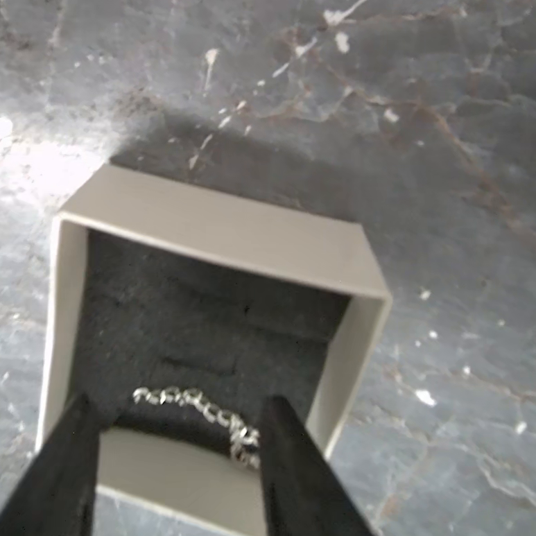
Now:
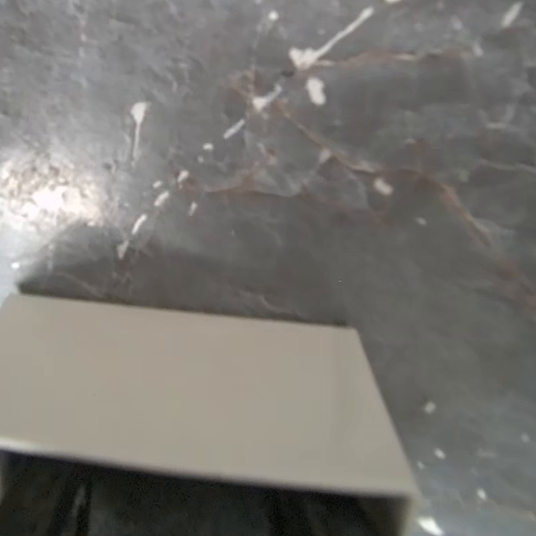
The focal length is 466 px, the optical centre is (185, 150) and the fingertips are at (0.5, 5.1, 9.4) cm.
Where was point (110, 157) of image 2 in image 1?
[188, 89]
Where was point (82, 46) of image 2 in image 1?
[173, 7]
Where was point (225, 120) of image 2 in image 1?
[274, 63]
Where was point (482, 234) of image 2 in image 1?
[466, 154]
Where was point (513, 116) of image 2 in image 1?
[490, 63]
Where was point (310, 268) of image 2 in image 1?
[334, 178]
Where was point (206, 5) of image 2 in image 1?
out of view
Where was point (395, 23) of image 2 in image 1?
out of view
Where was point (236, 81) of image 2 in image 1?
[283, 34]
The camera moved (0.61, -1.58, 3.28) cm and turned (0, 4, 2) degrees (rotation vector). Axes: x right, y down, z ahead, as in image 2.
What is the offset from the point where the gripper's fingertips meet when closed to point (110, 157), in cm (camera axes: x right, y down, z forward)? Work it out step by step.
Same point in image 1: (188, 89)
Lens distortion: small, but non-square pixels can throw off triangulation
Estimated depth: about 8.9 cm
Right of the camera = (x - centre x) * depth / focal length = (110 - 185) * 8.9 / 466 = -1.4 cm
Down from the camera = (y - centre y) * depth / focal length = (157 - 150) * 8.9 / 466 = 0.1 cm
From the fingertips = (right, down, depth) - fingertips = (-1.4, 0.1, 8.9) - (0.5, 5.1, 9.4) = (-1.9, -5.0, -0.5) cm
Between the fingers? no
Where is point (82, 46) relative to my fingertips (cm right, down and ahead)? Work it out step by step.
Same point in image 1: (173, 7)
Lens distortion: small
With the camera's turn undone = (173, 7) rotated by (0, -4, -2) degrees = (135, 7)
Parallax in x = 135 - 82 = 53 px
Pixels from centre = 135 - 185 = -50 px
Depth = (focal length * move right - pixels from centre * move ahead) / parallax = (466 * 0.61 - (-50) * 3.28) / 53 = (284.26 - (-164)) / 53 = 448.26 / 53 = 8.5 cm
Right of the camera = (x - centre x) * depth / focal length = (82 - 185) * 8.5 / 466 = -1.9 cm
Down from the camera = (y - centre y) * depth / focal length = (46 - 150) * 8.5 / 466 = -1.9 cm
From the fingertips = (right, down, depth) - fingertips = (-1.9, -1.9, 8.5) - (0.5, 5.1, 9.4) = (-2.4, -7.0, -0.9) cm
Between the fingers? no
